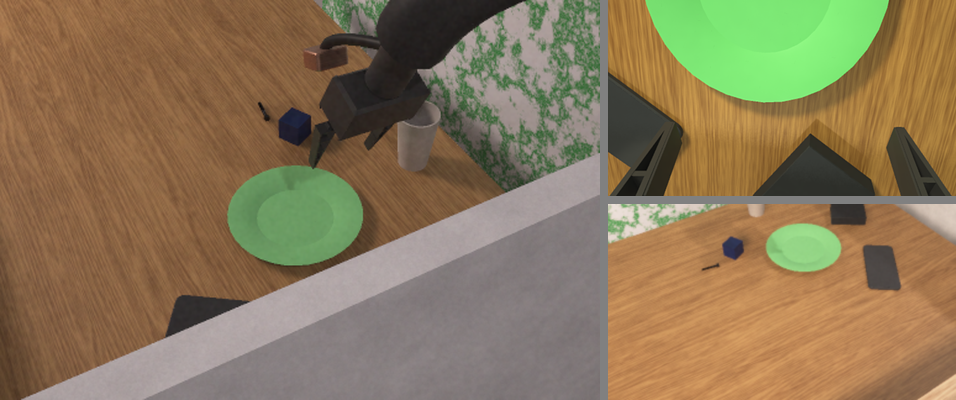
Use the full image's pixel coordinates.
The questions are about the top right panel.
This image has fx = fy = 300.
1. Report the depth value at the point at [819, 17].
That's 0.245 metres.
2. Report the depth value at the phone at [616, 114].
That's 0.295 metres.
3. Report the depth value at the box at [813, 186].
That's 0.275 metres.
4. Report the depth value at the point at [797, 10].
That's 0.245 metres.
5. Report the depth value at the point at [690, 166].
That's 0.316 metres.
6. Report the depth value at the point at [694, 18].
That's 0.254 metres.
